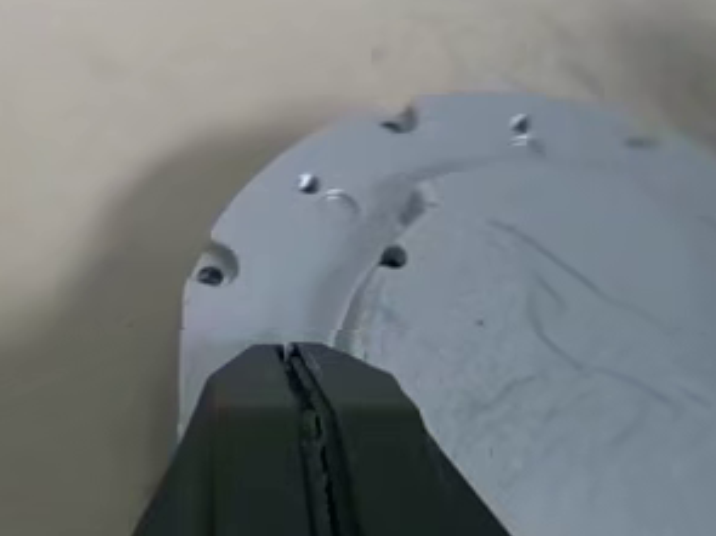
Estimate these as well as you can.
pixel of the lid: <595, 411>
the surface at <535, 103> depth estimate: 13.9 cm
